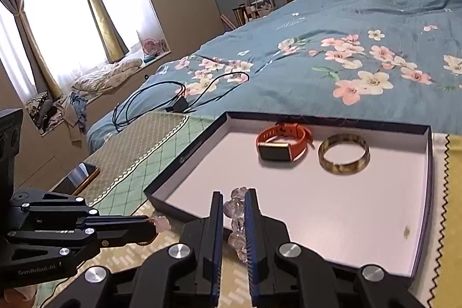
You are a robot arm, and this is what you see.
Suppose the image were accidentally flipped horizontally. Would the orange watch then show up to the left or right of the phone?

left

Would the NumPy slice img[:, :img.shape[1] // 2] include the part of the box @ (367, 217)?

no

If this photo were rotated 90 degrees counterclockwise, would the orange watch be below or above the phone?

above

